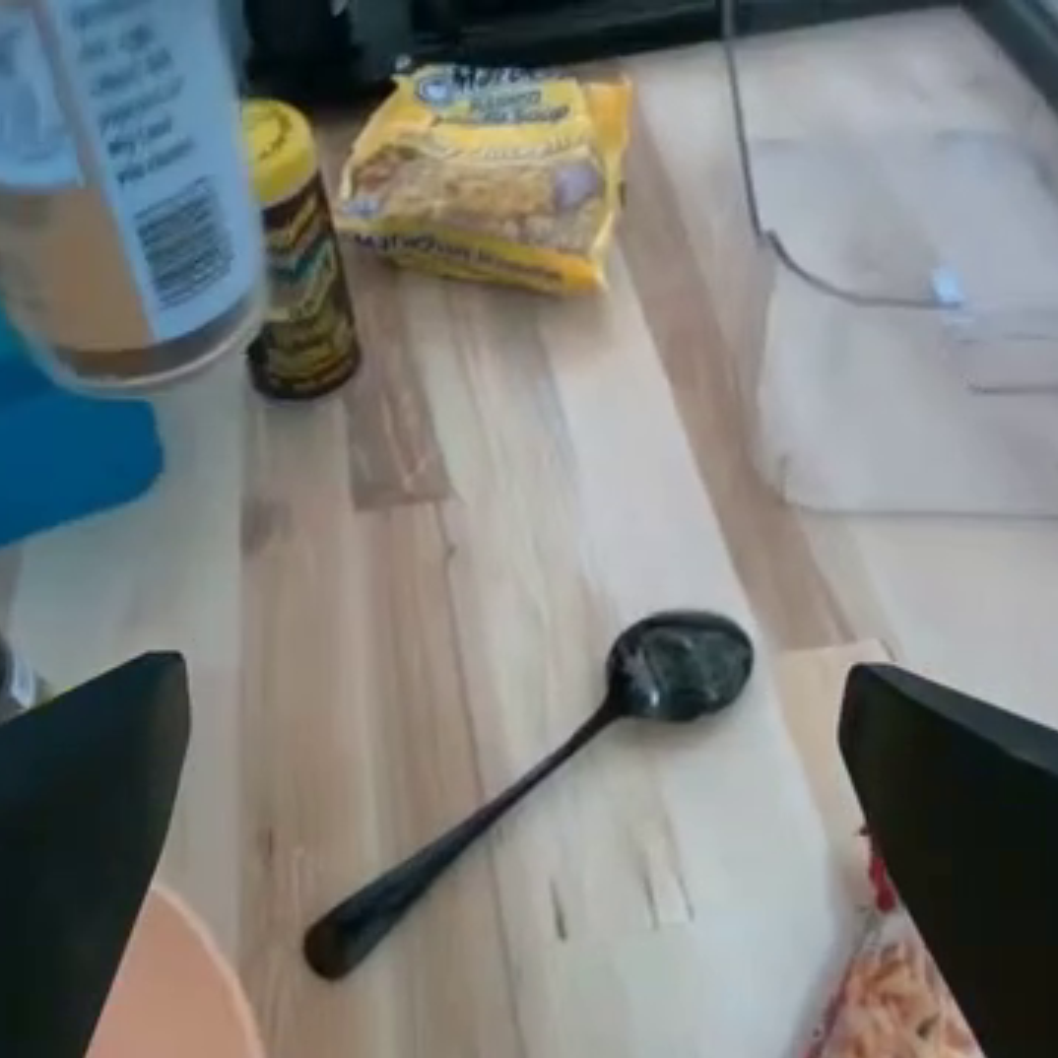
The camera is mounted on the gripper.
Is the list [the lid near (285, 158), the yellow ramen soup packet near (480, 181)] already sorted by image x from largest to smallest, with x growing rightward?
no
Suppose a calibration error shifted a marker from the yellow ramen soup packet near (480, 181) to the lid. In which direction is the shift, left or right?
left
